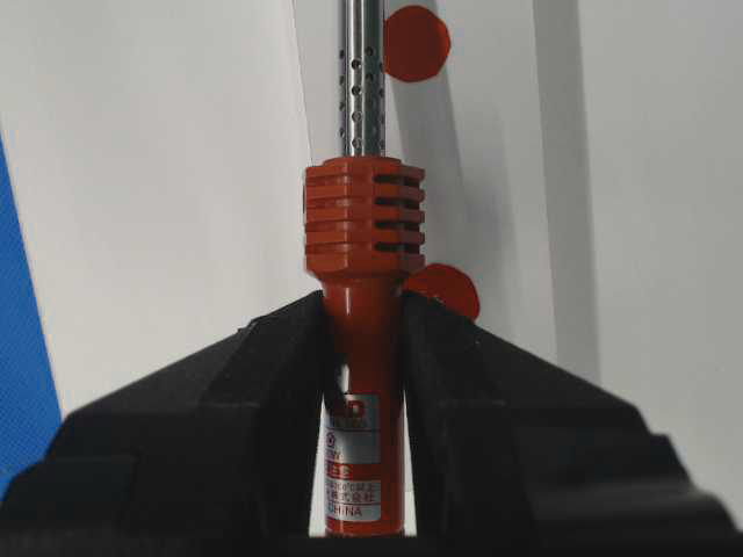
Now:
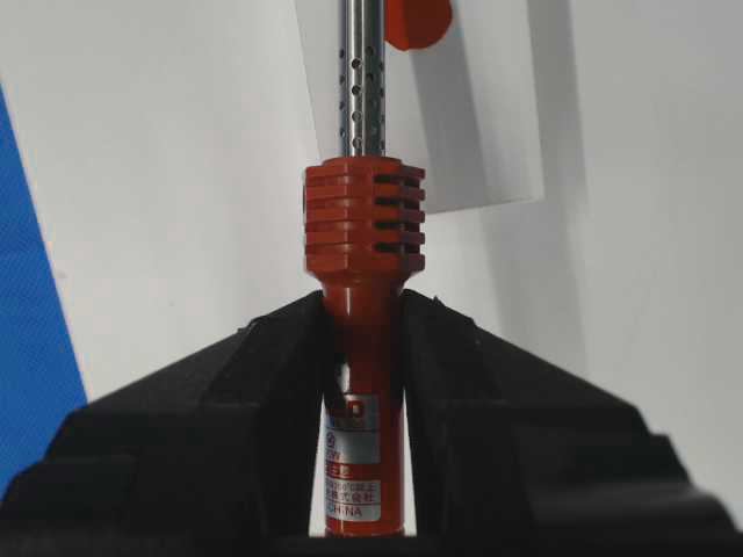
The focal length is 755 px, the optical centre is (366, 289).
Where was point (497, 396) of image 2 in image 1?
on the gripper
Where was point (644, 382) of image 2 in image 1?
out of view
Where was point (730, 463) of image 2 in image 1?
out of view
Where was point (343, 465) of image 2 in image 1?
moved
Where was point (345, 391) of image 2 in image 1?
moved
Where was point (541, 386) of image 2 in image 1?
on the gripper
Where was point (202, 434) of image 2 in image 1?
on the gripper
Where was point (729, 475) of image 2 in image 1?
out of view
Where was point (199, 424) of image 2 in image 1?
on the gripper
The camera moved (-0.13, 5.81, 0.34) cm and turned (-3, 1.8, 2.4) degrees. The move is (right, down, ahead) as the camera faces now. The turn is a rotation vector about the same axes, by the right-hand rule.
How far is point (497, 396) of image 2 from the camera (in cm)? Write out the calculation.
In image 1: it moves with the camera, so can't triangulate
Depth by eye: about 8.9 cm
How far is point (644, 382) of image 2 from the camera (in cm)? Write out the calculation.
In image 1: out of view, so can't triangulate
Depth by eye: about 21.9 cm
